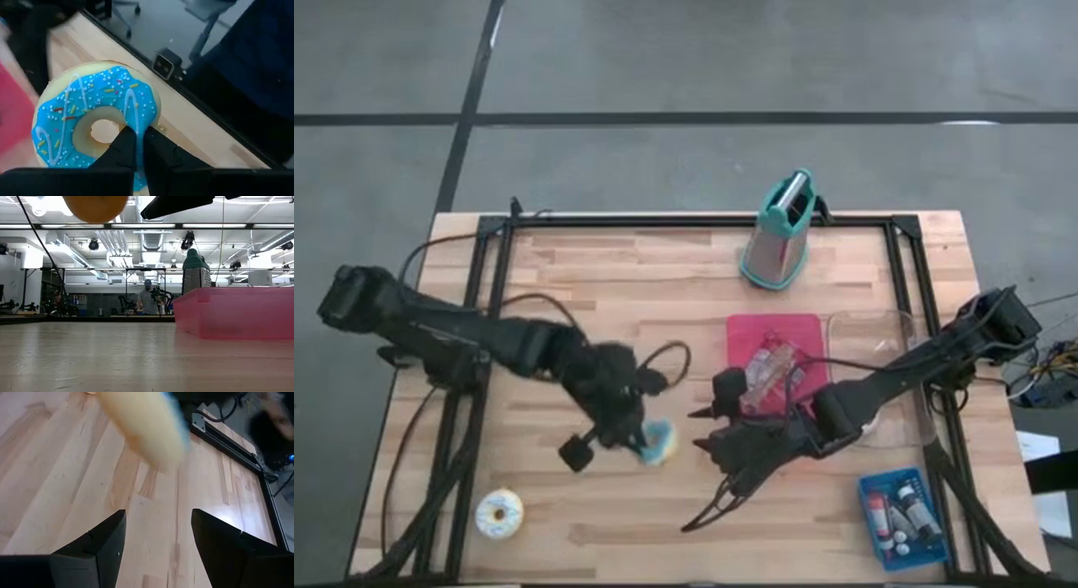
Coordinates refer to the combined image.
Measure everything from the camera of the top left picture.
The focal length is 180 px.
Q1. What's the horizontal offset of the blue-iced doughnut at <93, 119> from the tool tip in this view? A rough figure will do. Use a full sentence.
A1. The TCP must translate sideways to align with the blue-iced doughnut at <93, 119>, by 3 cm left.

